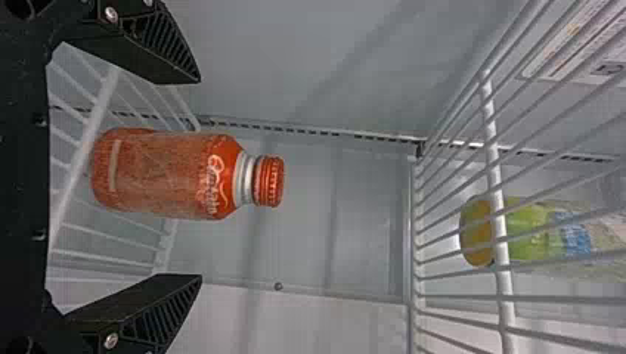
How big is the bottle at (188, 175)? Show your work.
Actual size ≈ 12.7 cm
Opposite edges: (92, 168), (282, 182)
Apparent size = sqrt((282 - 92)^2 + (182 - 168)^2) = 191 px
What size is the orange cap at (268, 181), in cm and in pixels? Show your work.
Actual size ≈ 3.5 cm
Opposite edges: (266, 205), (271, 156)
Apparent size = sqrt((271 - 266)^2 + (205 - 156)^2) = 49 px
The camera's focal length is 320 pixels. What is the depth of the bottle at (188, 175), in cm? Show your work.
Depth = focal length * actual size / apparent size = 320 * 12.7 / 191 = 21.3 cm
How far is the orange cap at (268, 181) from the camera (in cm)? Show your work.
Depth = focal length * actual size / apparent size = 320 * 3.5 / 49 = 22.9 cm
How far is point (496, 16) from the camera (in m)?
0.217
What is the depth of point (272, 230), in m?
0.388
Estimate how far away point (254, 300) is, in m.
0.350
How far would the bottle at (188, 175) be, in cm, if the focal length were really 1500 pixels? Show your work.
Depth = focal length * actual size / apparent size = 1500 * 12.7 / 191 = 99.7 cm
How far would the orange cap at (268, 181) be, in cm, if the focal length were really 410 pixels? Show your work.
Depth = focal length * actual size / apparent size = 410 * 3.5 / 49 = 29.3 cm
